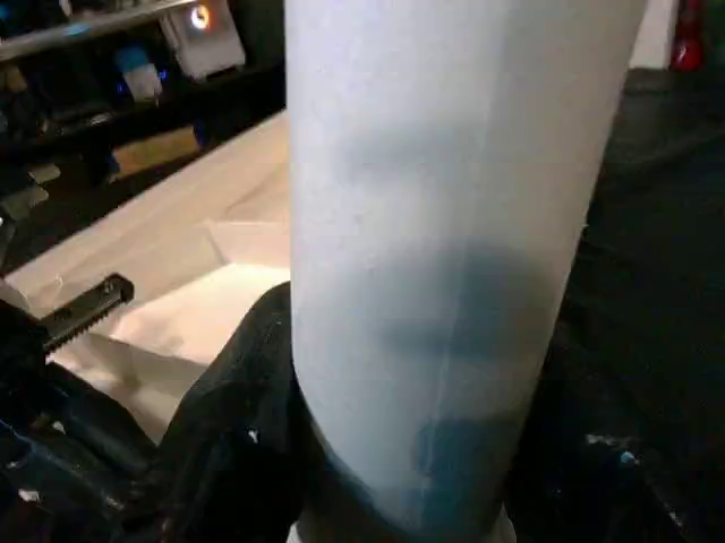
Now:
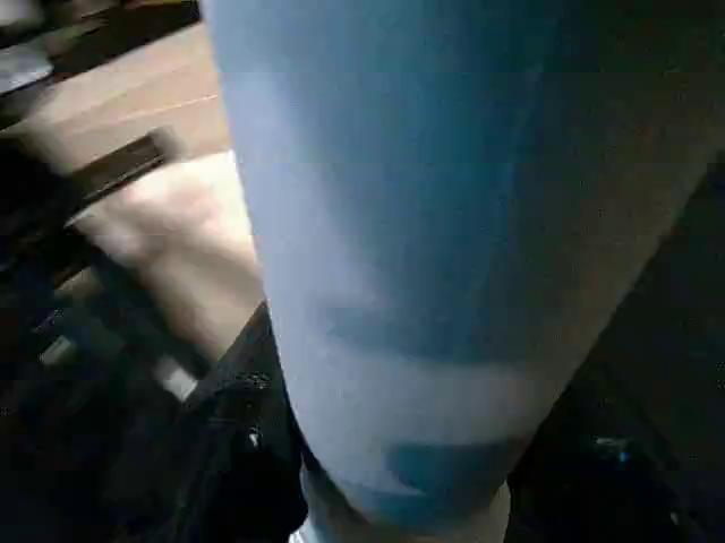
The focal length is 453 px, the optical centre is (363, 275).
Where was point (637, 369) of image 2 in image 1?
[655, 364]
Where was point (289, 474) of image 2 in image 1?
on the gripper
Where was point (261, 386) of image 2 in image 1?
on the gripper
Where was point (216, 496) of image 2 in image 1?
on the gripper
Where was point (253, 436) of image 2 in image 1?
on the gripper
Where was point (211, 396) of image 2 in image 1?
on the gripper
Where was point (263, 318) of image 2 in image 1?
on the gripper
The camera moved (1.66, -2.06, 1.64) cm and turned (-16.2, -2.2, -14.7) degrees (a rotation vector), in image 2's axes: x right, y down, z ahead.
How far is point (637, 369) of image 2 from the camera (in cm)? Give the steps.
In image 1: (655, 364)
Lens distortion: small
Corrected for the turn = (655, 364) rotated by (16.2, 2.2, 14.7) degrees = (653, 309)
Disparity in y = 309 - 369 = -60 px
Pixels from centre = 309 - 275 = 34 px
Depth = (focal length * move down - pixels from centre * move ahead) / disparity = (453 * (-2.06) - 34 * 1.64) / (-60) = (-933.18 - 55.76) / (-60) = -988.94 / (-60) = 16.5 cm
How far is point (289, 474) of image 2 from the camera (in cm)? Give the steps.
In image 1: it moves with the camera, so can't triangulate
Depth: about 6.9 cm
